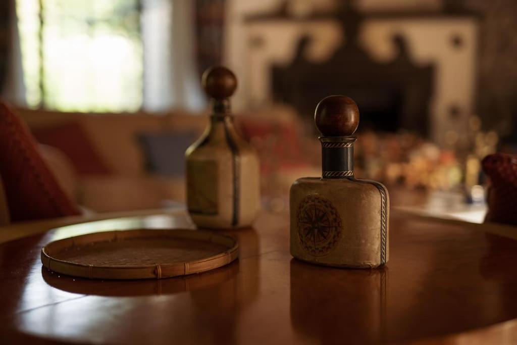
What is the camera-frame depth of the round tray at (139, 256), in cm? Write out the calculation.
Edges: (41, 254), (238, 254)
True size across the view ≈ 26.8 cm
Size in the image = 238 - 41 = 197 px
Focal length ≈ 590 px
Depth = focal length × true size / size in the image = 590 × 26.8 / 197 = 80.3 cm
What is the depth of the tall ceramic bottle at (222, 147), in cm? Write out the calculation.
Edges: (223, 66), (222, 228)
True size across the view ≈ 28.3 cm
Size in the image = √((223 - 222)² + (228 - 66)²) = 162 px
Depth = focal length × true size / size in the image = 590 × 28.3 / 162 = 103.1 cm
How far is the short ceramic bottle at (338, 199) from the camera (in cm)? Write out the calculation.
Edges: (339, 95), (339, 267)
True size across the view ≈ 21.2 cm
Size in the image = 267 - 95 = 172 px
Depth = focal length × true size / size in the image = 590 × 21.2 / 172 = 72.7 cm
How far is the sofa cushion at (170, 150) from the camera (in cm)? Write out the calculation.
Edges: (135, 136), (198, 136)
True size across the view ≈ 41.0 cm
Size in the image = 198 - 135 = 63 px
Depth = focal length × true size / size in the image = 590 × 41.0 / 63 = 384.0 cm
